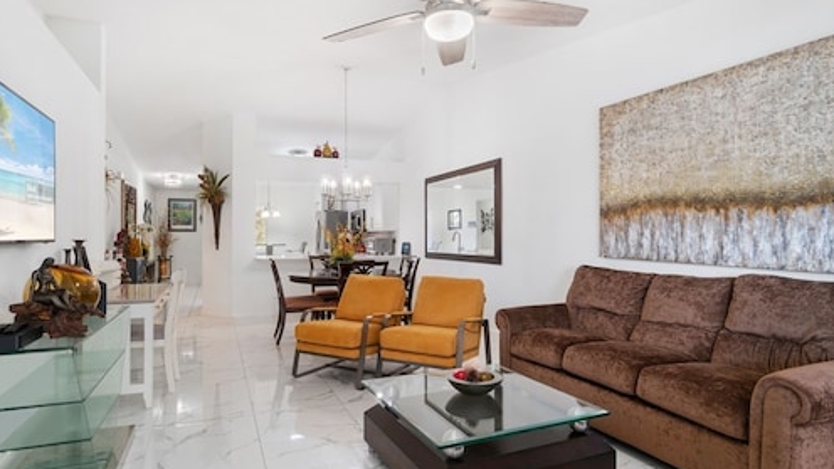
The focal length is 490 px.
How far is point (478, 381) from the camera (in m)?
2.55
